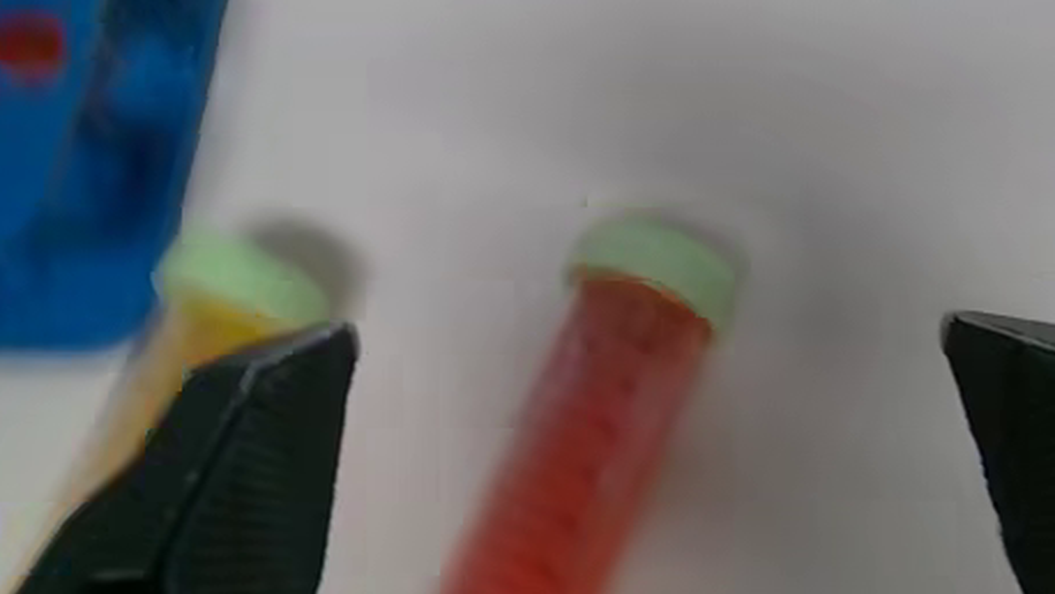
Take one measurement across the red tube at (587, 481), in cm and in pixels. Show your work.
True size ≈ 2.7 cm
Opposite edges: (508, 449), (641, 503)
Apparent size = √((641 − 508)² + (503 − 449)²) = 144 px
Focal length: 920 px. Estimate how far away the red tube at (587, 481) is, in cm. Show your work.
Depth = focal length × true size ÷ apparent size = 920 × 2.7 ÷ 144 = 17.2 cm
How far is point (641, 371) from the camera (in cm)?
16.9
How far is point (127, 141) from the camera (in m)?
0.212
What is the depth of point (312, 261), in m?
0.203
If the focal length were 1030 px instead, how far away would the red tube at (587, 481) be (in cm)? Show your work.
Depth = focal length × true size ÷ apparent size = 1030 × 2.7 ÷ 144 = 19.3 cm
